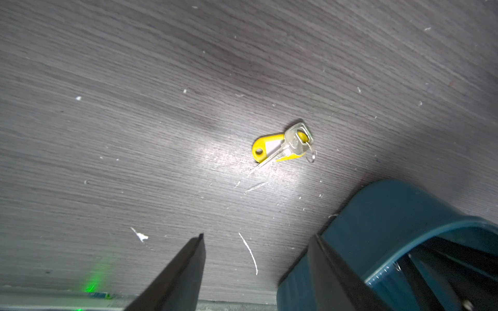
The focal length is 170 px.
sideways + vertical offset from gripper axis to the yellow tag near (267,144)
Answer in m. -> Right 0.013 m, up 0.027 m.
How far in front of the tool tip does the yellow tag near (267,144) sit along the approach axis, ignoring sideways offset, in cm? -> 6.9 cm.
